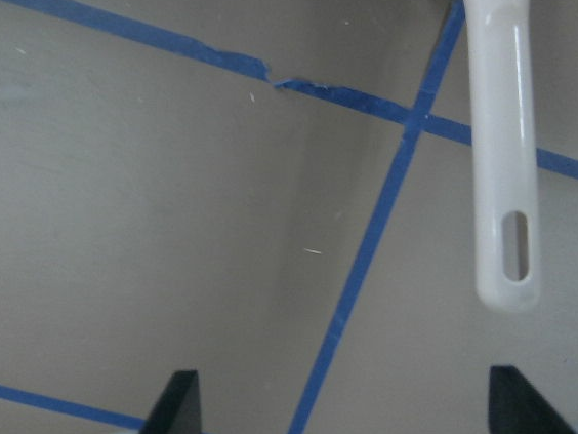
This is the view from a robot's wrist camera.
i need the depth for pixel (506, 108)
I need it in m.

Approx. 0.182 m

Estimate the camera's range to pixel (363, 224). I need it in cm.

Approx. 27.1 cm

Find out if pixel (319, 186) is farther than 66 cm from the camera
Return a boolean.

False

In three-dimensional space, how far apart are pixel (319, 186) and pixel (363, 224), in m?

Approx. 0.034 m

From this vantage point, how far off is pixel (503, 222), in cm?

Approx. 18.6 cm

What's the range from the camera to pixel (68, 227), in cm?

Approx. 27.7 cm

